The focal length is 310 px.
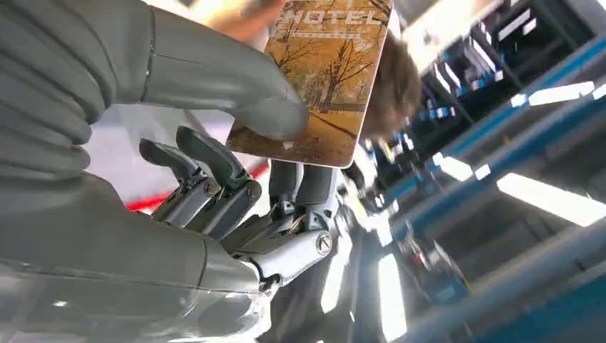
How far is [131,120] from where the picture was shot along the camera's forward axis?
1437mm

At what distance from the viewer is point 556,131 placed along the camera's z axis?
10.741ft

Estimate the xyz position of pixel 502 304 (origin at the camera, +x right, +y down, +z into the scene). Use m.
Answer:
(1.415, 0.935, 2.182)

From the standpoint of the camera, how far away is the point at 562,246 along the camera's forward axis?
6.661 ft

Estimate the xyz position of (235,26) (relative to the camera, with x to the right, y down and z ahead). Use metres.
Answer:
(-0.146, -0.317, 0.664)

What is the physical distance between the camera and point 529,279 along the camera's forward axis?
2.12m

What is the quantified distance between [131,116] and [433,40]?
7.840ft

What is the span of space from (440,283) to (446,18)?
6.694ft

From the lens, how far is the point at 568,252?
6.690 ft

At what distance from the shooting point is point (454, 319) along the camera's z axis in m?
2.24

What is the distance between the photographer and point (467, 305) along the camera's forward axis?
2195 mm

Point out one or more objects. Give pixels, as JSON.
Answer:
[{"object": "brown hotel card", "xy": [325, 85]}]

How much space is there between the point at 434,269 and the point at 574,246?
0.91m

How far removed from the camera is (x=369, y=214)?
6.936ft
